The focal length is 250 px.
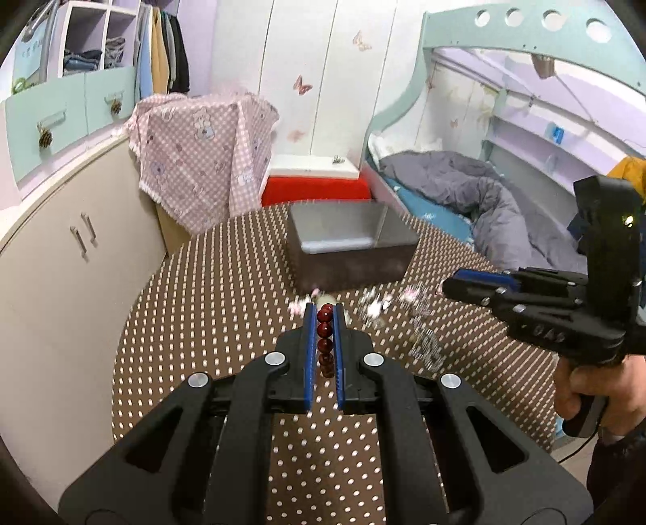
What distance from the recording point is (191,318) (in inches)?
9.08

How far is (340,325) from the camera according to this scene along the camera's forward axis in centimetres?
9.9

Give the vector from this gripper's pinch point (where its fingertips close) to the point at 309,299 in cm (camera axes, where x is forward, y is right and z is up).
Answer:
(14.3, -1.7, -1.9)

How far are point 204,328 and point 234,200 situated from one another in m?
0.768

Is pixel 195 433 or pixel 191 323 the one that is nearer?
pixel 195 433

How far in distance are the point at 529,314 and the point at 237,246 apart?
0.331 metres

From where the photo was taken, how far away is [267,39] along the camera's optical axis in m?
1.087

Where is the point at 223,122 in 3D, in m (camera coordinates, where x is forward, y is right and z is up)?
(0.788, -0.376, 0.472)

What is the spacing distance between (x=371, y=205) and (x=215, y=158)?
2.525 ft

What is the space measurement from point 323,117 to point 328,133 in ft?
0.391

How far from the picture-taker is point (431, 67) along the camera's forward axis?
131.5 cm

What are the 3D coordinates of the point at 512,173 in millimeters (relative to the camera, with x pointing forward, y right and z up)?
(1538, 1534, 625)

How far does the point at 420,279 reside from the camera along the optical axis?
326 mm

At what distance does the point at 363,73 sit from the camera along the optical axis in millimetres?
1332

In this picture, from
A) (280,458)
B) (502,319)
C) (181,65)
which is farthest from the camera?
(181,65)

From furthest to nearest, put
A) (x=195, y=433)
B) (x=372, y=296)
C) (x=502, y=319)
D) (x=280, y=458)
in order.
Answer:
(x=372, y=296) → (x=280, y=458) → (x=502, y=319) → (x=195, y=433)

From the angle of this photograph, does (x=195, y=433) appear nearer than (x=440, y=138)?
Yes

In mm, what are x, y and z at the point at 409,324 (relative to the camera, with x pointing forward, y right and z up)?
(264, 96, -85)

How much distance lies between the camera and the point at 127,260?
2.433 feet

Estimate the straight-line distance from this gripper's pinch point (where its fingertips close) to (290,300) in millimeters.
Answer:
148

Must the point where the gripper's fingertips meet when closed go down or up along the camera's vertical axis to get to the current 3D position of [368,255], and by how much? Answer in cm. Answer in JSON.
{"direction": "up", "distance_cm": 2.9}

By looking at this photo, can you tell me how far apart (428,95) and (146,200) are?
1.888 meters

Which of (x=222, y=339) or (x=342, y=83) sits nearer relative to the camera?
(x=222, y=339)

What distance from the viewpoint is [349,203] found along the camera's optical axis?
13.00 inches

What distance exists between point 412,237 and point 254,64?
1.539 meters

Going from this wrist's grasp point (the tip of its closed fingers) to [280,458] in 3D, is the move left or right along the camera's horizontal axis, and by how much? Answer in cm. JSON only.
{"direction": "left", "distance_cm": 3.4}

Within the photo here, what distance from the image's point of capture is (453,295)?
165 mm
